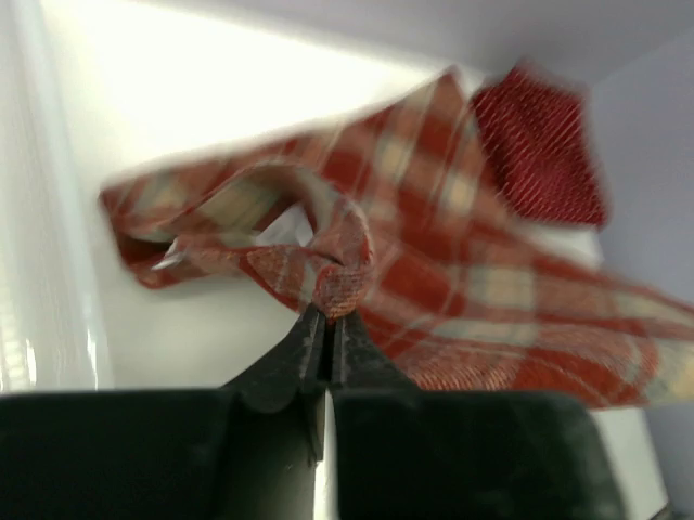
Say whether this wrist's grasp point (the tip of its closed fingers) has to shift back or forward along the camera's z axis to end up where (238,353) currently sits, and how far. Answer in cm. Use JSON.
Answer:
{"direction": "forward", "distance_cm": 22.2}

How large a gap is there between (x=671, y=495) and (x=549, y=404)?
912 mm

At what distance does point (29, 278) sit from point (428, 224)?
1.230 feet

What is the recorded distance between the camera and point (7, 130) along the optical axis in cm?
32.1

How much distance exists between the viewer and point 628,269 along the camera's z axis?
0.736 meters

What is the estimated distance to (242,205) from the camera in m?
0.275

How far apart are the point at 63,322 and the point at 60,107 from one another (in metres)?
0.176

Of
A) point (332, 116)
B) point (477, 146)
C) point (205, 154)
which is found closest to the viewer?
point (205, 154)

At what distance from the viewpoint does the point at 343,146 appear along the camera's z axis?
47.2 cm

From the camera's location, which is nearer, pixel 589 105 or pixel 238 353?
pixel 238 353

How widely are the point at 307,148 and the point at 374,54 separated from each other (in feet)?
0.640

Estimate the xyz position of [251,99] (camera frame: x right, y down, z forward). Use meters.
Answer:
(-0.103, -0.173, 0.438)

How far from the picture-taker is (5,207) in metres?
0.310

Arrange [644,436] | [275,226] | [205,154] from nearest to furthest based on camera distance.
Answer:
1. [275,226]
2. [205,154]
3. [644,436]

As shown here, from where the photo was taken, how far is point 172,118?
0.390m

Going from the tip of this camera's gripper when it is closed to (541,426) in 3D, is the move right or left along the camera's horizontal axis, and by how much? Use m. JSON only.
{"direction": "right", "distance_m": 0.020}

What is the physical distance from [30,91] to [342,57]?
0.326 m

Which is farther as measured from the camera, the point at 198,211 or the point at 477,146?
the point at 477,146

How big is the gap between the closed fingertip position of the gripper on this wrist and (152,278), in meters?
0.241

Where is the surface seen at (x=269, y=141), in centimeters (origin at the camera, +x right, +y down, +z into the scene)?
(-8.3, -12.9, 43.7)

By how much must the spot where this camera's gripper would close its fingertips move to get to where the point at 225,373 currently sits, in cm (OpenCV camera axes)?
(-10.1, 7.5, 21.2)

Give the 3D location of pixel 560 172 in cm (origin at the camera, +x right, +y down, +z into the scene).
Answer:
(30.8, -13.7, 61.8)

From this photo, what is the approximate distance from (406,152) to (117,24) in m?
0.319

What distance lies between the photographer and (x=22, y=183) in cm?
31.9

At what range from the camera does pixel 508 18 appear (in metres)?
0.533

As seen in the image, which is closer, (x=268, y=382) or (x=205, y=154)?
(x=268, y=382)

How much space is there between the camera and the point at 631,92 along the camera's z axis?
0.714 m
